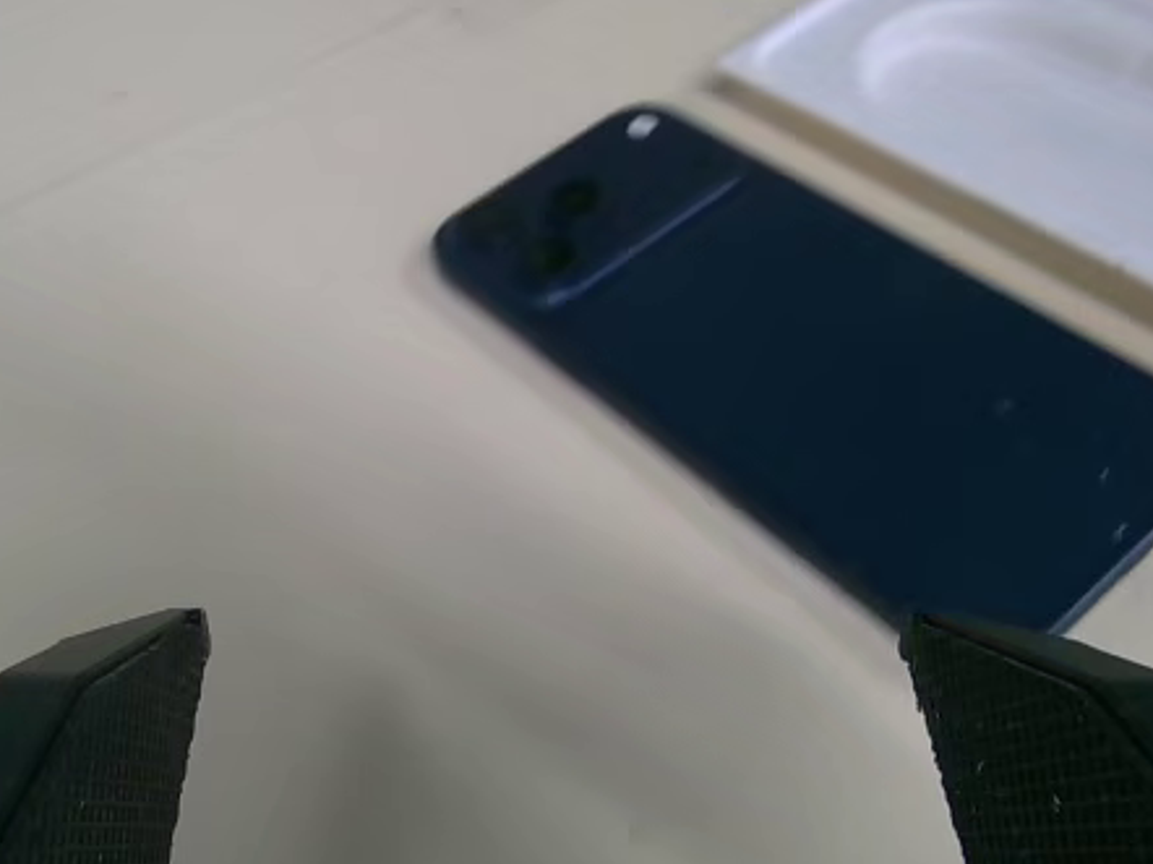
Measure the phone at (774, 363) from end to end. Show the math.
Physical span ≈ 14.9 cm
Opposite edges: (479, 202), (1133, 560)
Apparent span = sqrt((1133 - 479)^2 + (560 - 202)^2) = 746 px
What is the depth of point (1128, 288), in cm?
20.6
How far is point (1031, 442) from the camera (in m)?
0.182
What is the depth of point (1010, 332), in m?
0.196
